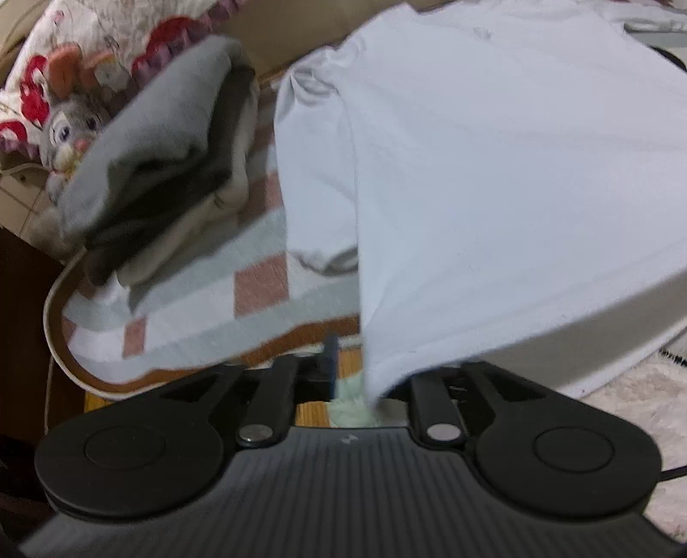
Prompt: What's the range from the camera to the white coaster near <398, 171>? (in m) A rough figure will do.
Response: No white coaster in this image.

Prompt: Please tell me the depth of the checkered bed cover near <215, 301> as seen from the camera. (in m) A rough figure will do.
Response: 0.33

